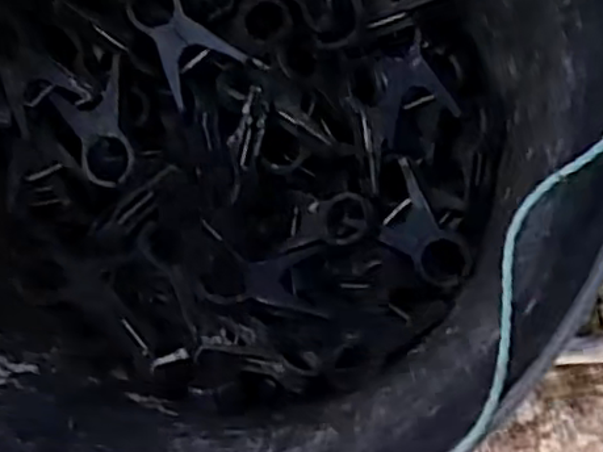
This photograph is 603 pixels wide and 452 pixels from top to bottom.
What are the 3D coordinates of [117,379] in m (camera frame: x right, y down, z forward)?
(-0.095, 0.079, 0.430)

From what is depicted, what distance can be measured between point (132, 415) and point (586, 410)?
1.037 ft

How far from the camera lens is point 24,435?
304 mm

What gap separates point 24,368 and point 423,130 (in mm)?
225

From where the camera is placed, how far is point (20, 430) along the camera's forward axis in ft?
1.003

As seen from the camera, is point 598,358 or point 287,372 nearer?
point 287,372

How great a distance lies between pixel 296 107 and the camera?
418 millimetres

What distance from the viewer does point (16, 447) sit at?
291mm

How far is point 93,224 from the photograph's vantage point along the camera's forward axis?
1.438 feet

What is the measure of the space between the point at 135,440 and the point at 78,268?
12.5 centimetres

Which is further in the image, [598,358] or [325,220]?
[598,358]

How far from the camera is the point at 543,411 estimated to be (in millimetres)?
547

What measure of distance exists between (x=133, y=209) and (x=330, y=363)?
0.128 meters

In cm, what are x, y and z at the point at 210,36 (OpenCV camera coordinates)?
(-4.4, -9.3, 41.5)

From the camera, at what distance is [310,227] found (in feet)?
1.393

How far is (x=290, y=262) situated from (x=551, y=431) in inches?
9.67

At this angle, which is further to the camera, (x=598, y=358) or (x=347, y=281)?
(x=598, y=358)

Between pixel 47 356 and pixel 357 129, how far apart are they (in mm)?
188

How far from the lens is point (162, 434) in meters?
0.364

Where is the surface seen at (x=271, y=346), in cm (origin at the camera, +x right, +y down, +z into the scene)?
(-1.5, 6.1, 41.7)

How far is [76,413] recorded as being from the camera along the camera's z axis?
0.355m
